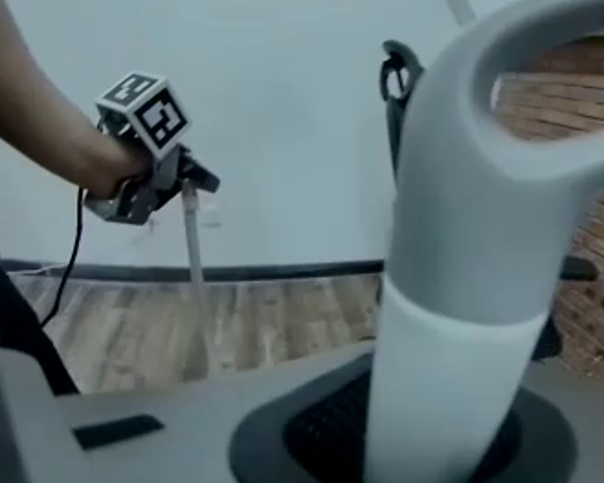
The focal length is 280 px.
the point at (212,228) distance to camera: 1.42 meters
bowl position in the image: Not in the image
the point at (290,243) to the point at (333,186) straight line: 0.37 meters
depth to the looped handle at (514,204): 0.04 meters
